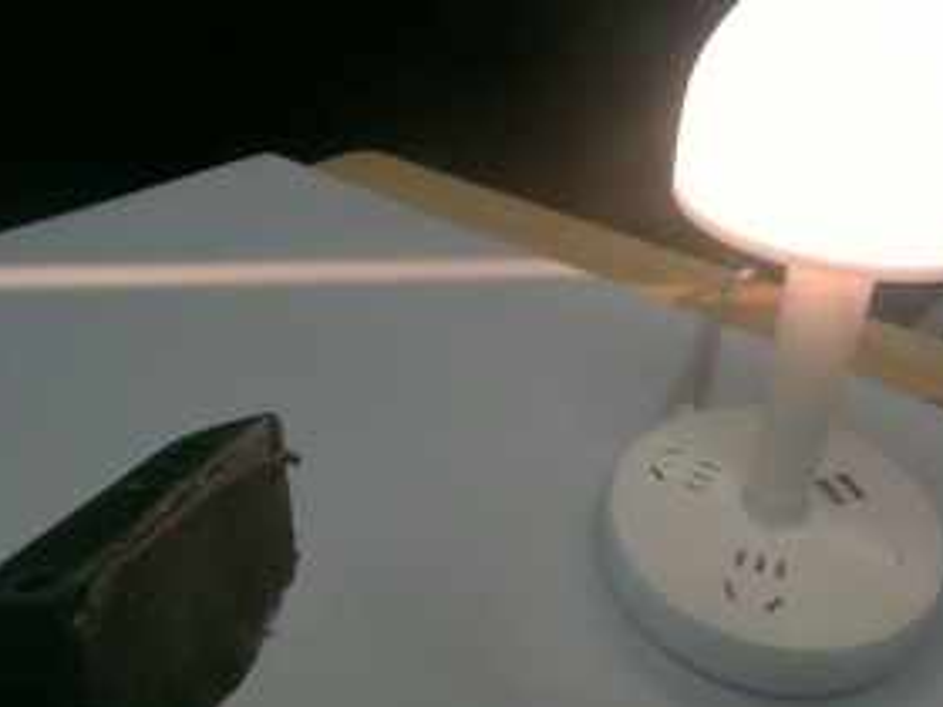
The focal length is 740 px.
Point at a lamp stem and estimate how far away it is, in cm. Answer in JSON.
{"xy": [826, 294], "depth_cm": 19.4}
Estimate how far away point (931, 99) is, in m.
0.145
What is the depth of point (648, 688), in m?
0.232
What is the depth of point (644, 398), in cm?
35.4
